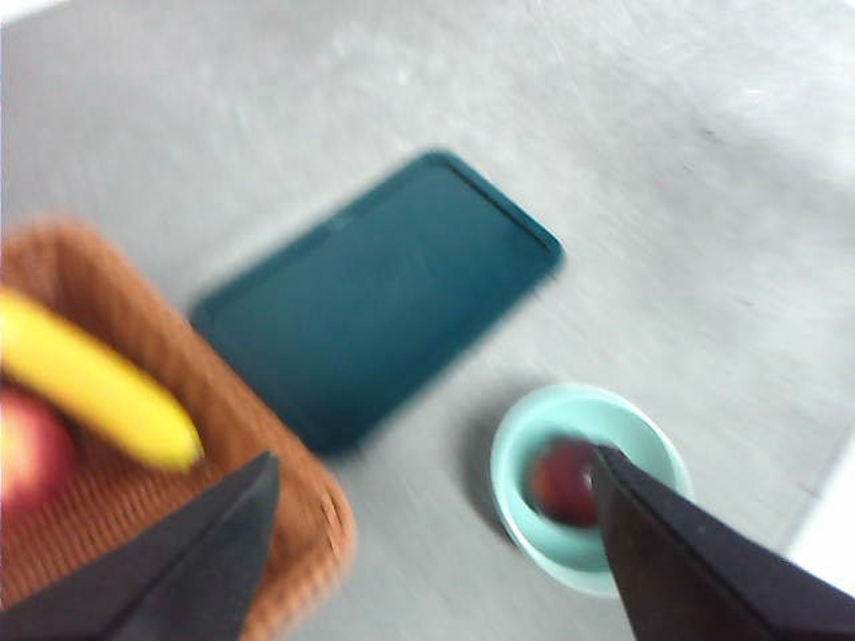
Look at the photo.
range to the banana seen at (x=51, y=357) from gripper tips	31.7 centimetres
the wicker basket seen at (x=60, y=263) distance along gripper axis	27.5 centimetres
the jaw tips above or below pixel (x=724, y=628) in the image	Above
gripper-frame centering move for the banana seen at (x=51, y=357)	Left: 22.2 centimetres / down: 7.1 centimetres
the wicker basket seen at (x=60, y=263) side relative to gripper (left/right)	Left
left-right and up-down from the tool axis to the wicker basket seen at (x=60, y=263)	Left: 24.3 centimetres / down: 3.2 centimetres
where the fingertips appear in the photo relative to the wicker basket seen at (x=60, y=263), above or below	Below
